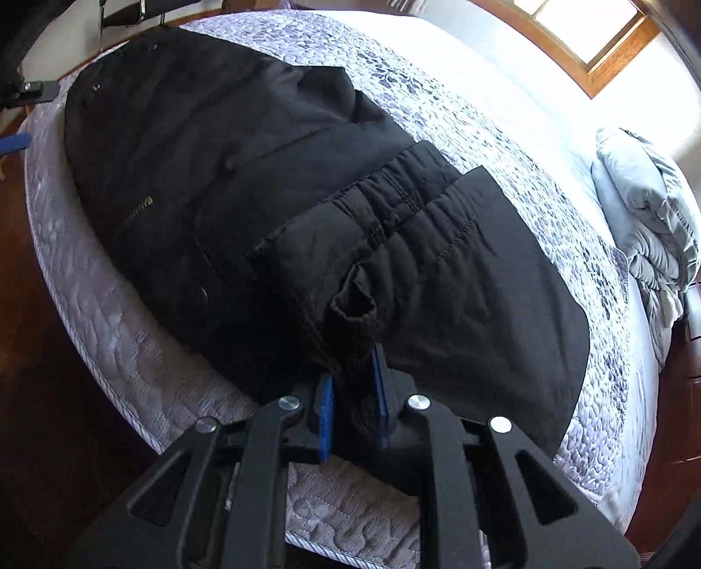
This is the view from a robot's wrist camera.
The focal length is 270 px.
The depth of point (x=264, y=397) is 13 cm.
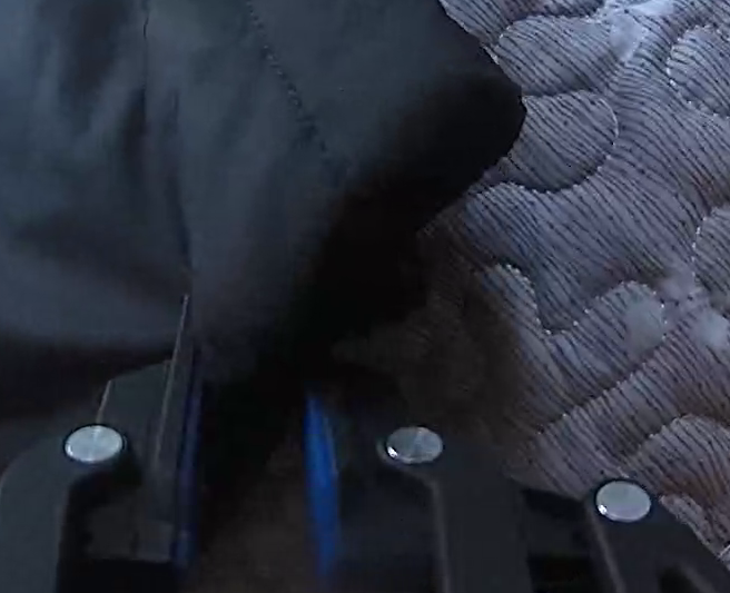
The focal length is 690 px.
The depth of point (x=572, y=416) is 13 cm.
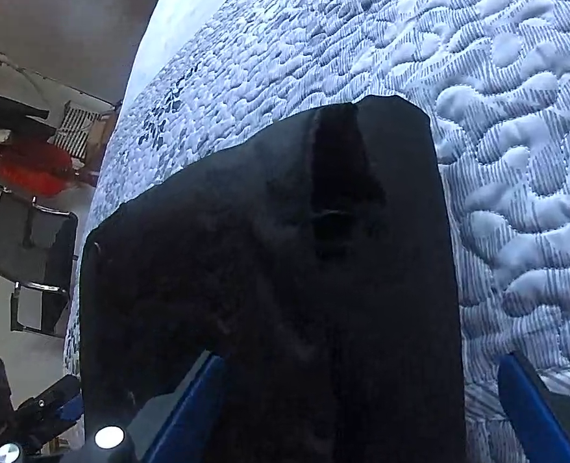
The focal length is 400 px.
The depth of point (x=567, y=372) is 11 cm.
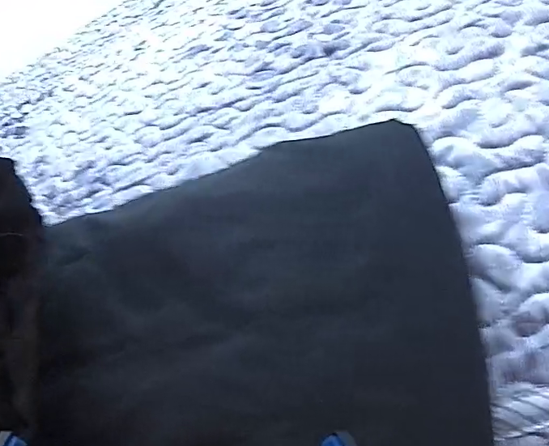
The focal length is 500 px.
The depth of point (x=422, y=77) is 28 cm.
